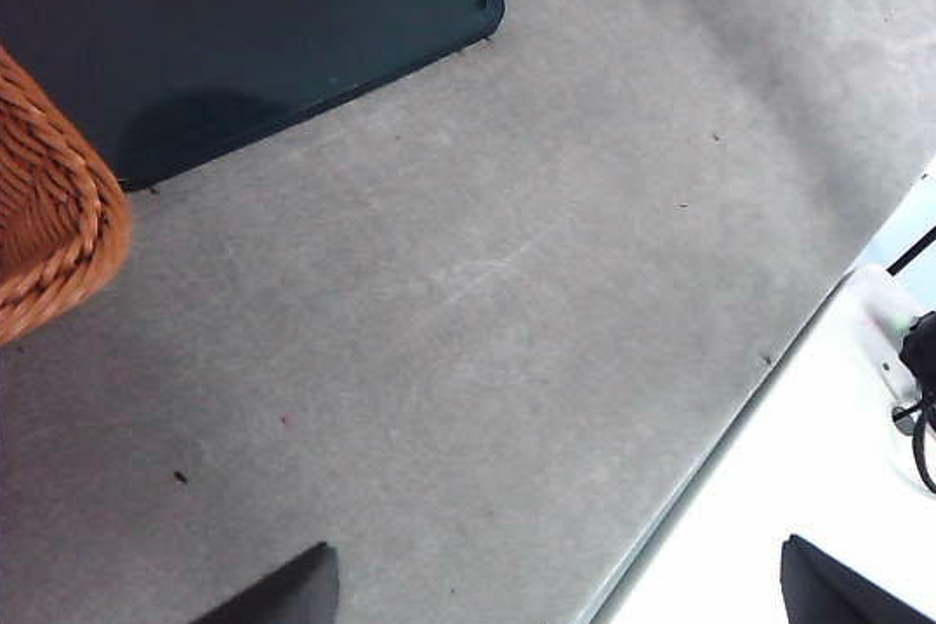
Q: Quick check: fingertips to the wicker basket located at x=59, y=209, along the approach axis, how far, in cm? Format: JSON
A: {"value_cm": 15.5}
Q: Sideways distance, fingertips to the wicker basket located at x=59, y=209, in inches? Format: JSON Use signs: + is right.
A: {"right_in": -6.5}
